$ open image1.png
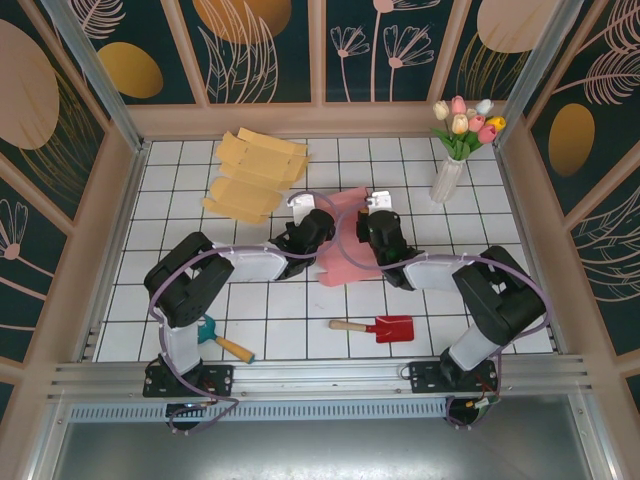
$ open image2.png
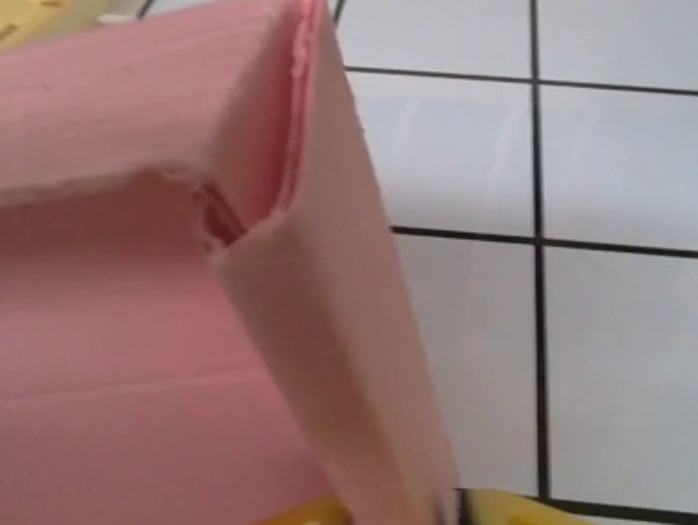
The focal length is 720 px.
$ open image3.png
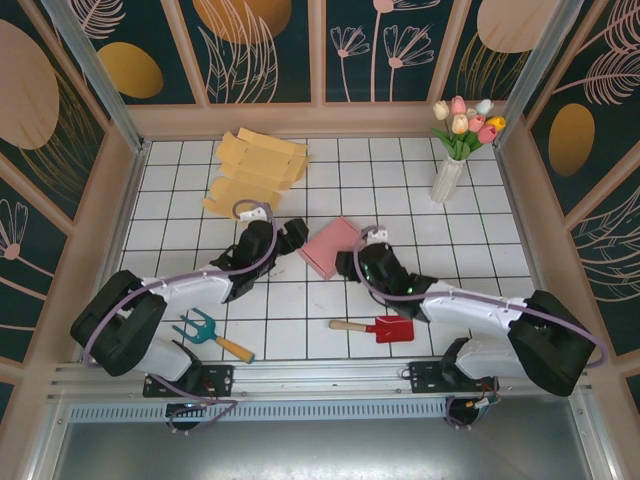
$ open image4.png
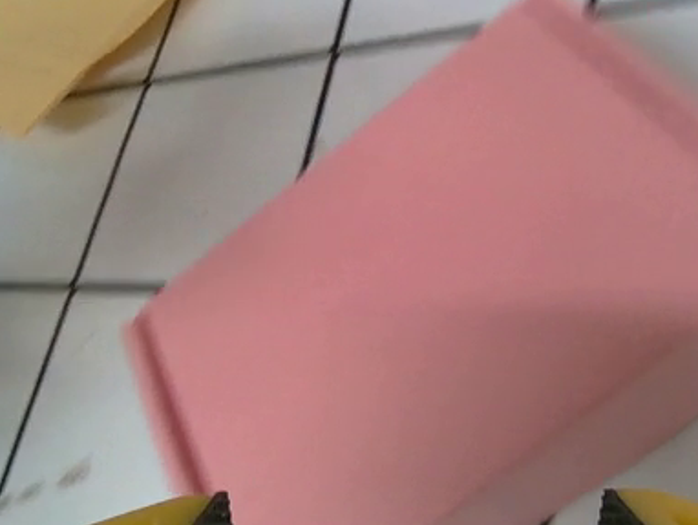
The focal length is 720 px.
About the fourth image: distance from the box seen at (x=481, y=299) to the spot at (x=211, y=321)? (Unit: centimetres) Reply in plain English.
Straight-line distance, the box seen at (x=481, y=299) to the spot at (x=211, y=321): 7.7 centimetres.

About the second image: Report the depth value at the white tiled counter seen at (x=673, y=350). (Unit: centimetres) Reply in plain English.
The depth of the white tiled counter seen at (x=673, y=350) is 22.7 centimetres.

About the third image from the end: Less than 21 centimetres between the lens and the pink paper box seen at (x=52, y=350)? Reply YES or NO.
YES.

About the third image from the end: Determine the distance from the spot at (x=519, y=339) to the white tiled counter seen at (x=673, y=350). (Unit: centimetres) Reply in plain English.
Straight-line distance, the spot at (x=519, y=339) to the white tiled counter seen at (x=673, y=350): 5.0 centimetres.

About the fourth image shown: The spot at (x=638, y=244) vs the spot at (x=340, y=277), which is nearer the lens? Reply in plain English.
Depth-wise, of the spot at (x=638, y=244) and the spot at (x=340, y=277), the nearer is the spot at (x=638, y=244).

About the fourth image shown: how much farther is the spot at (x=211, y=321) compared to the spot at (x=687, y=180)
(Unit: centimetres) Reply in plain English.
With the spot at (x=687, y=180) set to zero depth, the spot at (x=211, y=321) sits at 4.8 centimetres.

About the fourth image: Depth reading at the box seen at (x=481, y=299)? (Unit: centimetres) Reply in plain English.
The distance between the lens and the box seen at (x=481, y=299) is 16.3 centimetres.

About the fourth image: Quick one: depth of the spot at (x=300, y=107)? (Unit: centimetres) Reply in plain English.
Along the camera's viewing axis, the spot at (x=300, y=107) is 28.1 centimetres out.

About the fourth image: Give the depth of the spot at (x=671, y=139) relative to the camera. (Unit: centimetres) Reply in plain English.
From the look of it, the spot at (x=671, y=139) is 15.7 centimetres from the camera.

